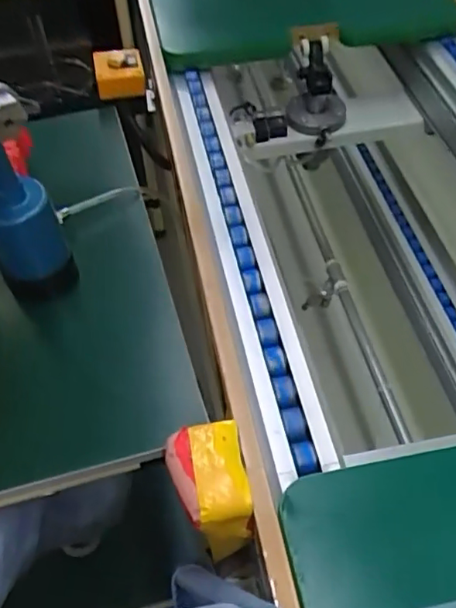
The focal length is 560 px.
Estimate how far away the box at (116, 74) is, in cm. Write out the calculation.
Endpoints: (94, 74), (145, 75)
Real size ≈ 8.1 cm
Size in pixels = √((145 − 94)² + (75 − 74)²) = 51 px
Distance from the camera = focal length × real size ÷ size in pixels = 560 × 8.1 ÷ 51 = 88.9 cm
